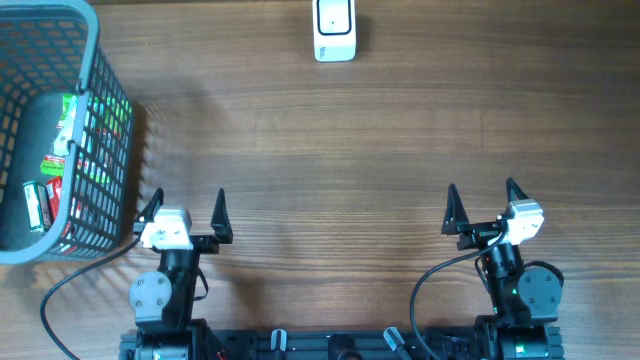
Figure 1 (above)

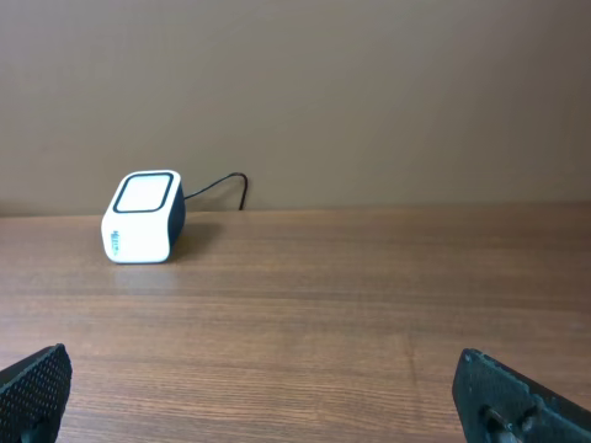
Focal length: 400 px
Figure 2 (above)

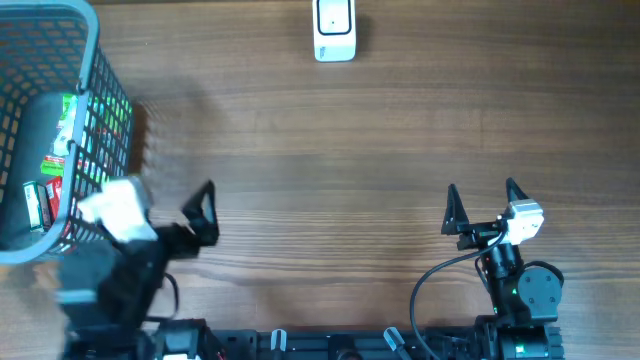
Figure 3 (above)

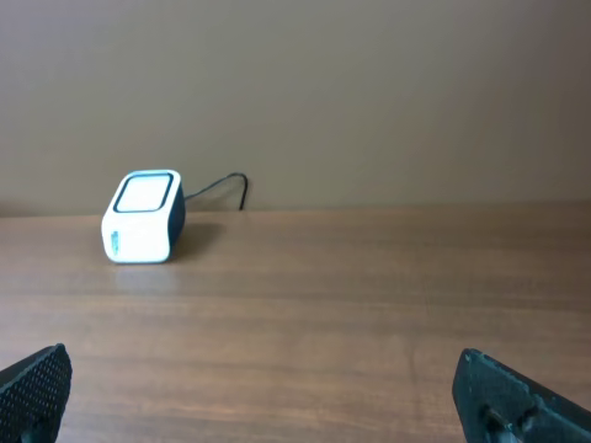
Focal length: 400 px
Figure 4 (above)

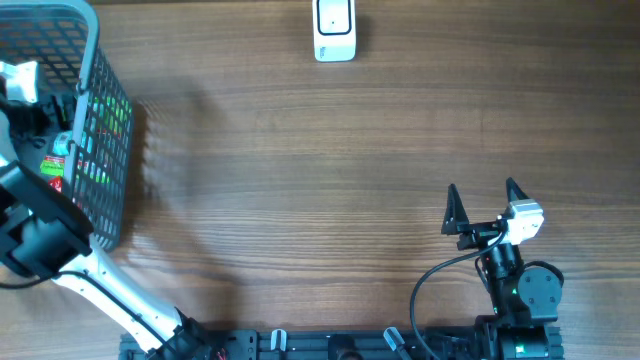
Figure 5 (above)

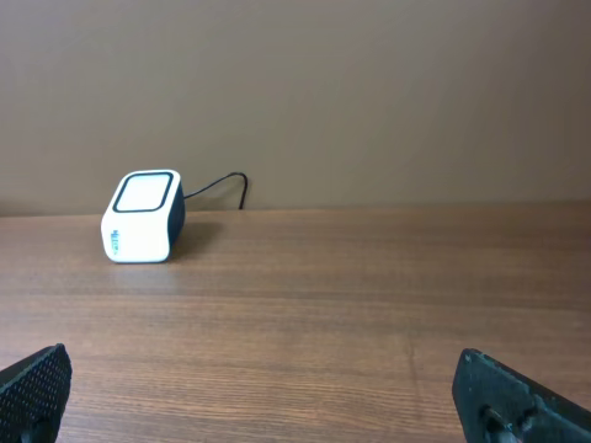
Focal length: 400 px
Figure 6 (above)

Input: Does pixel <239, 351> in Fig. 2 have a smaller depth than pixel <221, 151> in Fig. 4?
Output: Yes.
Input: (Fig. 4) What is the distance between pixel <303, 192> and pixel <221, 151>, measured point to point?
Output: 0.143 metres.
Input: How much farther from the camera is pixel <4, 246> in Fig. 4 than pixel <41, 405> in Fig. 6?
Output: 0.497 metres.
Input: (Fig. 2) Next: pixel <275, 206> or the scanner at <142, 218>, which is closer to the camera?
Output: The scanner at <142, 218>.
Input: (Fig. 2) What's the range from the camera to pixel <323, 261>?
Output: 0.492 metres.
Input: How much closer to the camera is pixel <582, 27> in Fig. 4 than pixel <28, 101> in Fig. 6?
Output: 0.079 metres.
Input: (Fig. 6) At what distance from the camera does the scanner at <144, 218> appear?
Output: 0.490 metres.
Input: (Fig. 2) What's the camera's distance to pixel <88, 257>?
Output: 0.530 metres.
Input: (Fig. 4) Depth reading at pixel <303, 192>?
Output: 0.632 metres.
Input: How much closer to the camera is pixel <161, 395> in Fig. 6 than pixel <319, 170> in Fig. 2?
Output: 0.298 metres.
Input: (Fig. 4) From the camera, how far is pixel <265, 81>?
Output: 0.560 metres.
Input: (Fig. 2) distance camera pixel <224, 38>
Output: 0.536 metres.
